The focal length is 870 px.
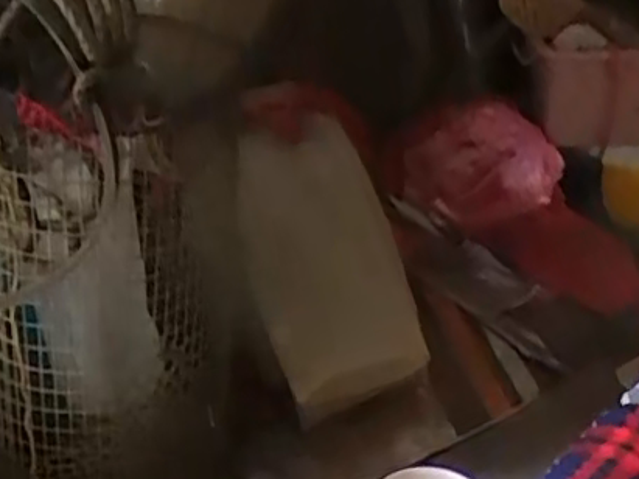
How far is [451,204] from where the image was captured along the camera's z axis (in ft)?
4.50

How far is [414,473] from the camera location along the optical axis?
90.7 cm

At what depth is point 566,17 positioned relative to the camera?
127.9 centimetres

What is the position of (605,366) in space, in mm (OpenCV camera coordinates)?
(363, 161, 1097)

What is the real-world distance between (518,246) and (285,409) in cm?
47.6

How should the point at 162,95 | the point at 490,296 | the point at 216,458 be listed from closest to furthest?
the point at 162,95, the point at 216,458, the point at 490,296

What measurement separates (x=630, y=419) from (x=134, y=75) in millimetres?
443

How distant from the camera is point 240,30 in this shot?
78.9 cm

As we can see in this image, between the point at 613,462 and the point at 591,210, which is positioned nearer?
the point at 613,462

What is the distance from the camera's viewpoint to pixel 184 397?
2.904ft

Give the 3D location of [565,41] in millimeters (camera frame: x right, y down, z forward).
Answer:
(373, -301, 1315)

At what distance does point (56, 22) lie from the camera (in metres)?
0.67

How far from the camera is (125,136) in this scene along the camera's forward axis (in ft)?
2.21

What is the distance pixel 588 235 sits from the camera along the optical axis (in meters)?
1.35

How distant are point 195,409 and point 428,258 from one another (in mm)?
577

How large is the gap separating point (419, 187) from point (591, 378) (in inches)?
16.79

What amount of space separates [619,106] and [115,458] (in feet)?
3.00

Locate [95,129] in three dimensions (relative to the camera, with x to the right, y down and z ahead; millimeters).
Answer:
(-167, -82, 652)

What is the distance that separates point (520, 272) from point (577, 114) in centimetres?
27.2

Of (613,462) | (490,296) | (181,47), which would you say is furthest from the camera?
(490,296)

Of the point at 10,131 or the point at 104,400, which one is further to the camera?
the point at 104,400

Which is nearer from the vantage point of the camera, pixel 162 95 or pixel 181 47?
pixel 162 95

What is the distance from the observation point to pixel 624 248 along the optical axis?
137.8 cm
